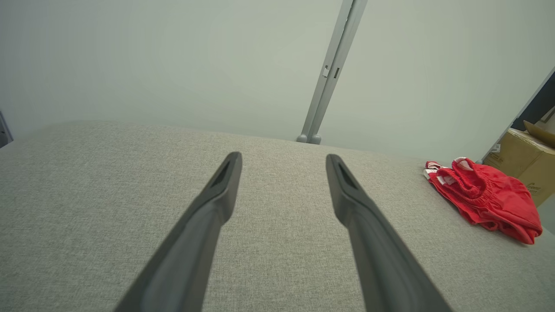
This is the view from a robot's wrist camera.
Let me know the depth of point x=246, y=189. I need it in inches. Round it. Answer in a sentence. Point x=246, y=189 sits 12 in from the camera.
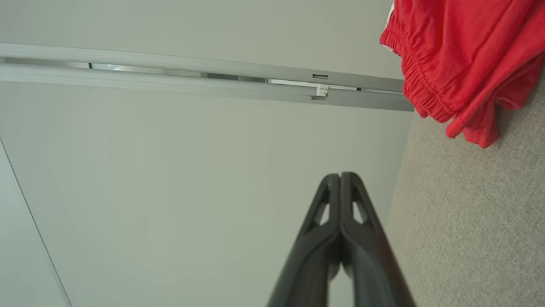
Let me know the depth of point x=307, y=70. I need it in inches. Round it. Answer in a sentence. Point x=307, y=70 sits 26 in from the camera.
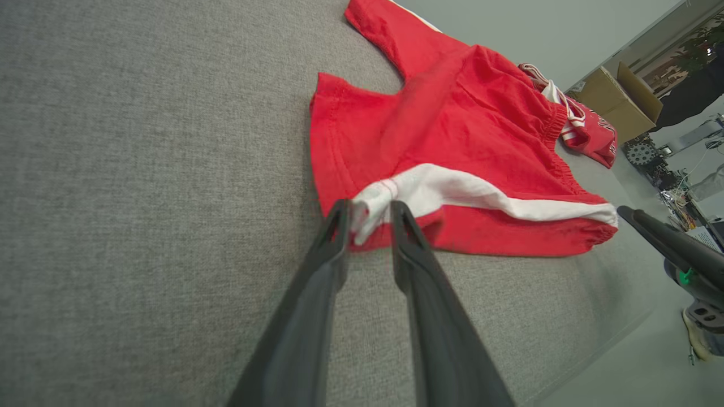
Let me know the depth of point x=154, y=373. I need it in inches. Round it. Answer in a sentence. Point x=154, y=373 sits 3 in from the camera.
